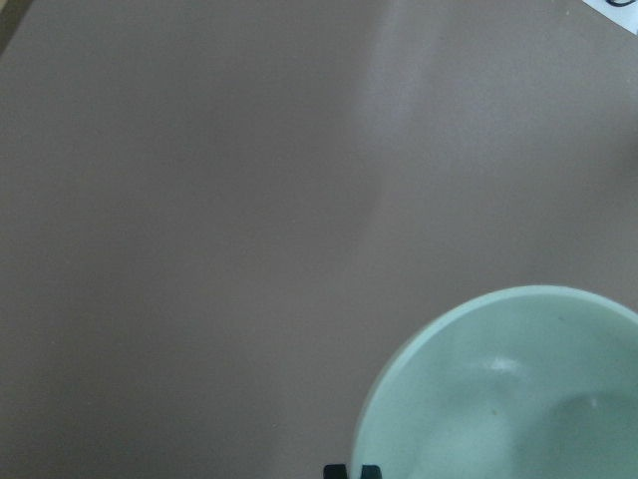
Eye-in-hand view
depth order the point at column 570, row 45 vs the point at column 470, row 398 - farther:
The point at column 570, row 45.
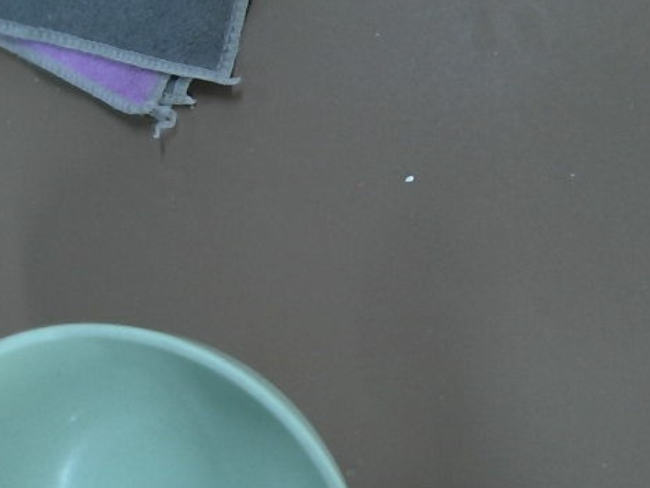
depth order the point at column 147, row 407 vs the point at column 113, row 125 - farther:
The point at column 113, row 125.
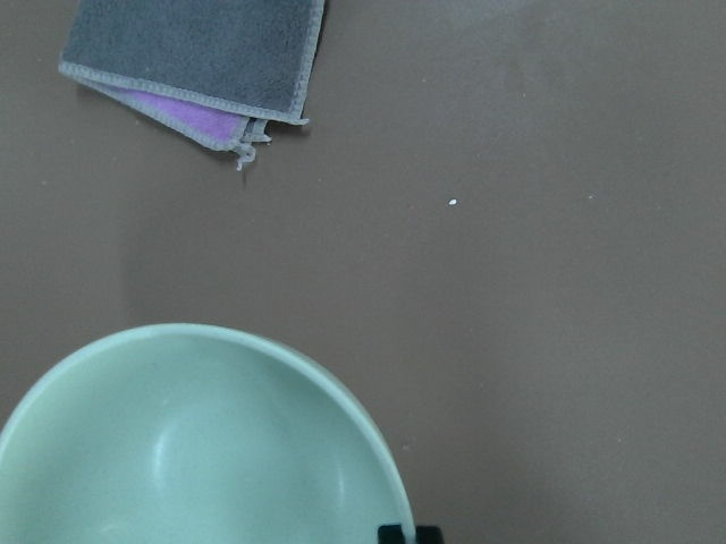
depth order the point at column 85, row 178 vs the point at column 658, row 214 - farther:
The point at column 85, row 178.
